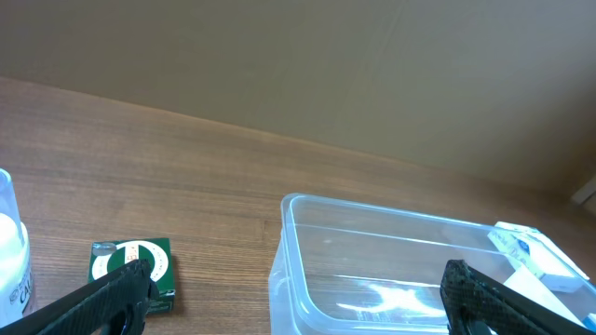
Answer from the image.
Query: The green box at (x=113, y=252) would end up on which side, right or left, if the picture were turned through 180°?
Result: right
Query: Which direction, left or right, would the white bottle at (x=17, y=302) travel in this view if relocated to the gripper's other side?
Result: right
